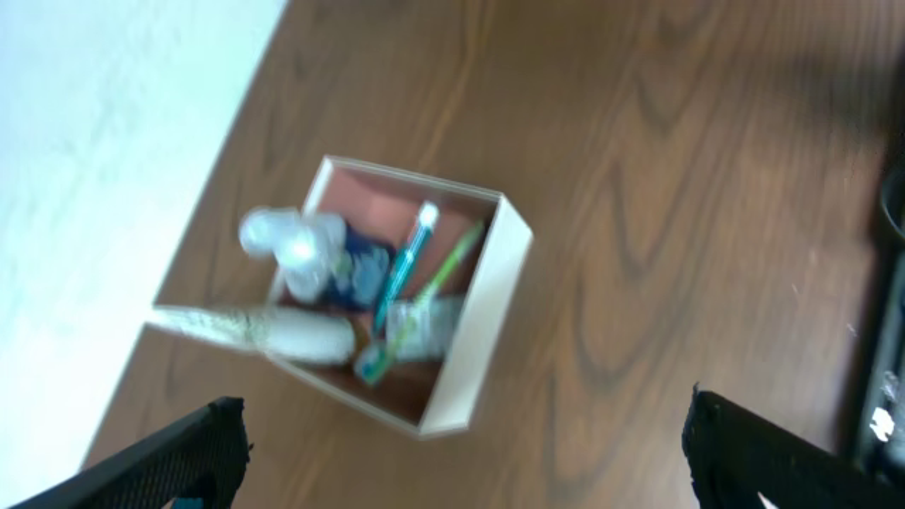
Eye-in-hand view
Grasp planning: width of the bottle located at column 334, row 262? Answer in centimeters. Just about 7.9 cm.
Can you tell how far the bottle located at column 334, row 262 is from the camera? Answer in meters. Approximately 0.397 m.
